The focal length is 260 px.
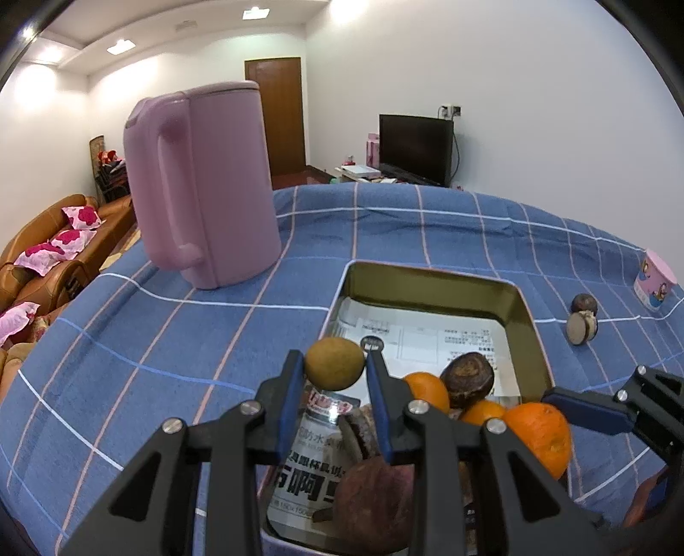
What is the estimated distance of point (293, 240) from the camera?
0.346 m

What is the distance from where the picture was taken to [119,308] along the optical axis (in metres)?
0.217

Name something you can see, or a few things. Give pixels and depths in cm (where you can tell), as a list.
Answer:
- small yellow-green round fruit (334, 362): 11.0 cm
- dark brown fruit (468, 379): 14.2 cm
- pink printed cup (654, 280)
- purplish fruit (376, 505): 7.4 cm
- pink tin tray (432, 276): 20.3 cm
- tall pink kettle (205, 184): 20.8 cm

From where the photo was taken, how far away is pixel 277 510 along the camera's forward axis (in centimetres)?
9.9

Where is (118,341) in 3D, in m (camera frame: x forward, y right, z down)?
(0.190, -0.215, 0.048)

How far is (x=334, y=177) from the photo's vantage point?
3.311 m

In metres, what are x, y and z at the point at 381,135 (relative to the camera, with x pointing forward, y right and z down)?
(1.785, 0.375, -1.249)

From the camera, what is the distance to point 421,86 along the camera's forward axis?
4.558 ft

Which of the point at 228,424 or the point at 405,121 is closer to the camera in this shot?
the point at 228,424

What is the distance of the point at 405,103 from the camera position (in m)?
1.629

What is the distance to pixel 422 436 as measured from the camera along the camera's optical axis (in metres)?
0.066

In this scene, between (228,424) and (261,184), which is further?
(261,184)

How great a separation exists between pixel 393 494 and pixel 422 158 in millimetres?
1822

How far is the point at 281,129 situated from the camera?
3544 millimetres

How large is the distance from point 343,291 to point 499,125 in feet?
4.948

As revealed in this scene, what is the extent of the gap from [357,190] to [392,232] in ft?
0.265

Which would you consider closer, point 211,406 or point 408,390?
point 408,390

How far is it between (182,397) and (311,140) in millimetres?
4453
